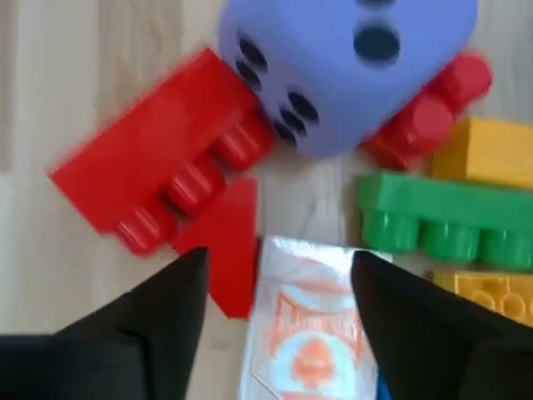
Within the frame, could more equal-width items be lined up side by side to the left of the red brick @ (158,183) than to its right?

no

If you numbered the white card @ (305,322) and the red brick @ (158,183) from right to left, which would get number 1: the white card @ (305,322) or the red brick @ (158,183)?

the white card

